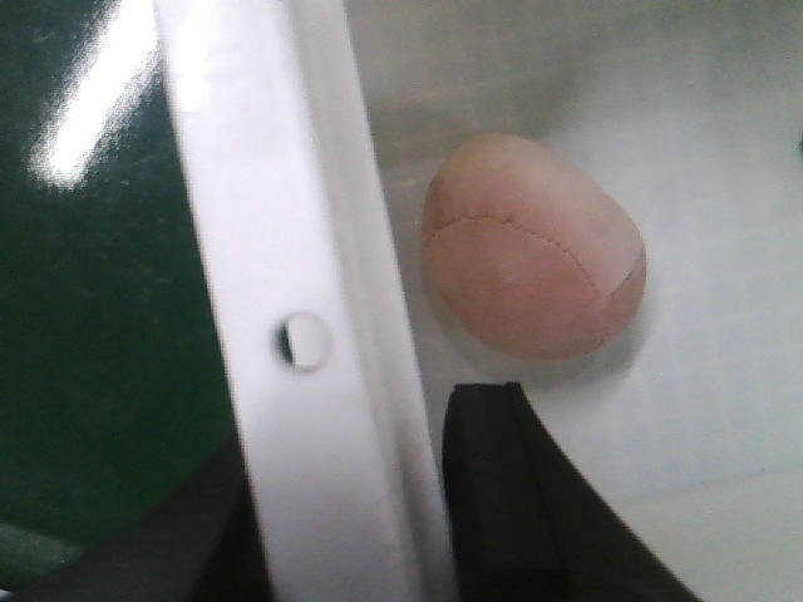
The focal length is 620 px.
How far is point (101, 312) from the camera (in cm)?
29.0
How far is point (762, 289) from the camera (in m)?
0.286
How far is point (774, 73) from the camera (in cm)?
28.3
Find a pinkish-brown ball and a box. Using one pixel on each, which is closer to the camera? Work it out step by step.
Pinkish-brown ball: pixel (533, 251), depth ≈ 20.4 cm
Box: pixel (290, 251), depth ≈ 6.8 cm
Depths: 6.8 < 20.4
Closer: box
